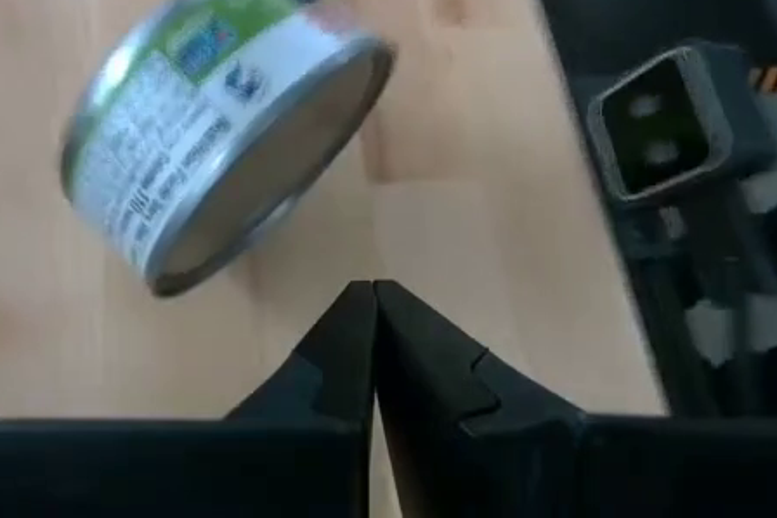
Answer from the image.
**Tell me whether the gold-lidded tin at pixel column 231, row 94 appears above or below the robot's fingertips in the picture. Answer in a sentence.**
In the picture, the gold-lidded tin at pixel column 231, row 94 is above the robot's fingertips.

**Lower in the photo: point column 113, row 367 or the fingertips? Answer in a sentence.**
In the photo, point column 113, row 367 appears lower than the fingertips.

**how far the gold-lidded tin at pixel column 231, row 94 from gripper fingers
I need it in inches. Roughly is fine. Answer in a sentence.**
The distance separating the gold-lidded tin at pixel column 231, row 94 from the fingertips is 2 inches.

